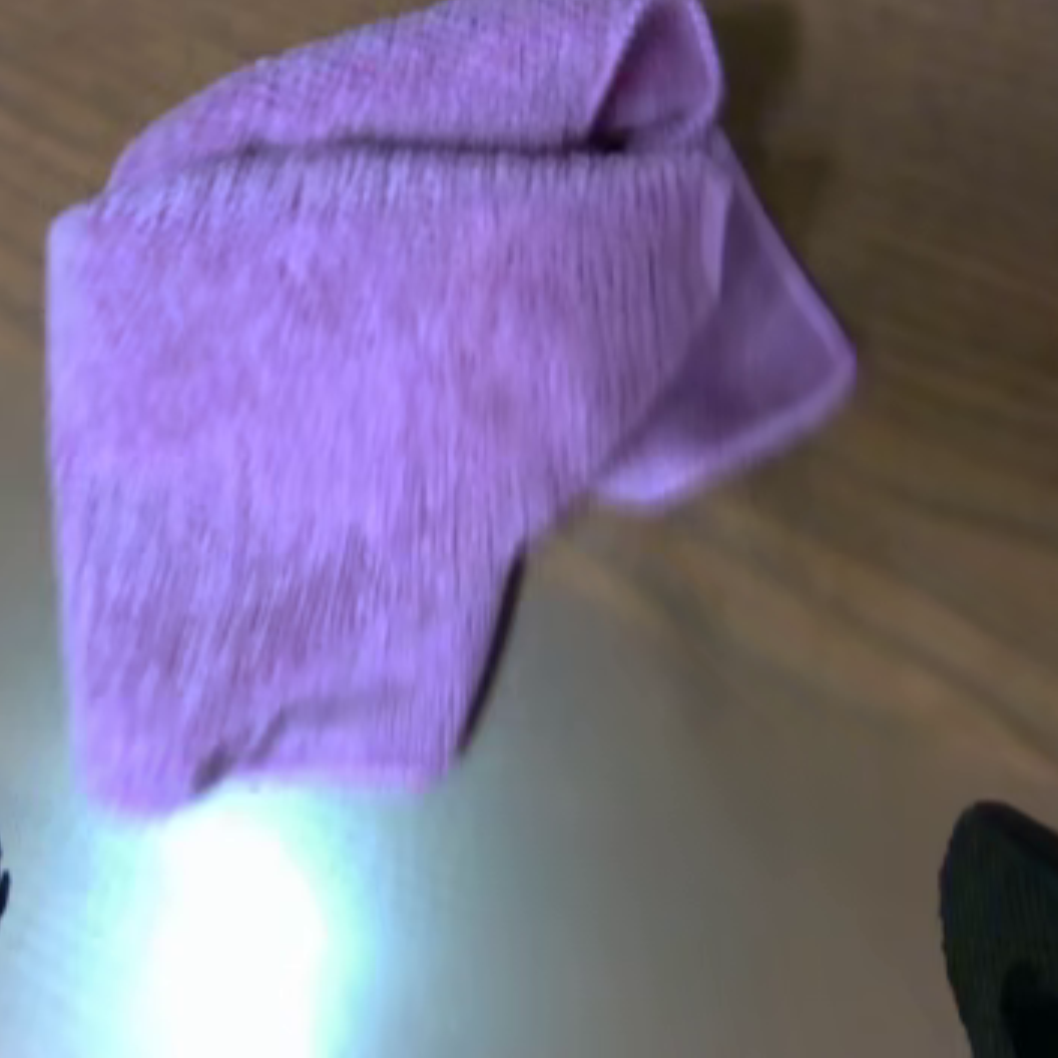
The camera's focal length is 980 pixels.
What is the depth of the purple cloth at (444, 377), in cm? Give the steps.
True span ≈ 19.1 cm
Edge pixels: (58, 543), (773, 237)
Span in pixels = sqrt((773 - 58)^2 + (543 - 237)^2) = 778 px
Distance from the camera = focal length * true span / span in pixels = 980 * 19.1 / 778 = 24.1 cm
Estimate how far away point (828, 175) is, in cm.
24.1
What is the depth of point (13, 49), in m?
0.277
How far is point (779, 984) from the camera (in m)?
0.238
